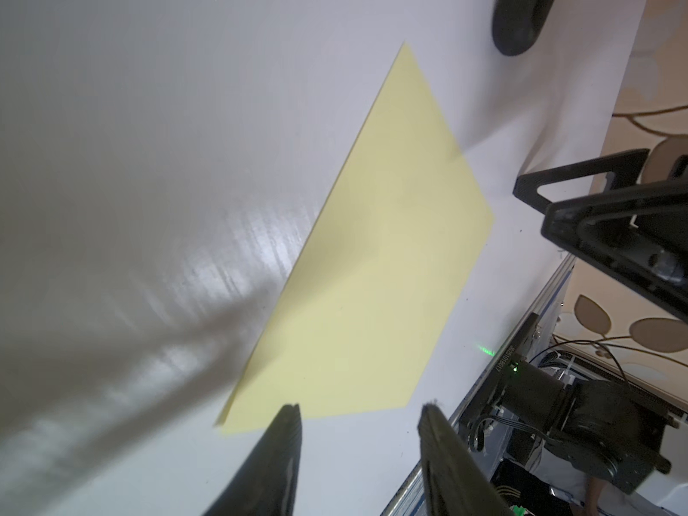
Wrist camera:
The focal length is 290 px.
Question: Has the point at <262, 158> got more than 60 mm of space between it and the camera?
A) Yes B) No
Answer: A

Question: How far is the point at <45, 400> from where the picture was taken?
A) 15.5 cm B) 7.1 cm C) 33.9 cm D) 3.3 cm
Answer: B

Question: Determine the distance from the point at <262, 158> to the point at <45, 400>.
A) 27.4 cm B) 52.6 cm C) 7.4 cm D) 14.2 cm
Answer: C

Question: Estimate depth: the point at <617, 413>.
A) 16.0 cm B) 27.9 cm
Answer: B

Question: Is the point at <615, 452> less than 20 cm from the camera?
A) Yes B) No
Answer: B

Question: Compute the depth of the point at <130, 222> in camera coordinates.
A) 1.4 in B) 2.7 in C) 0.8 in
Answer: B

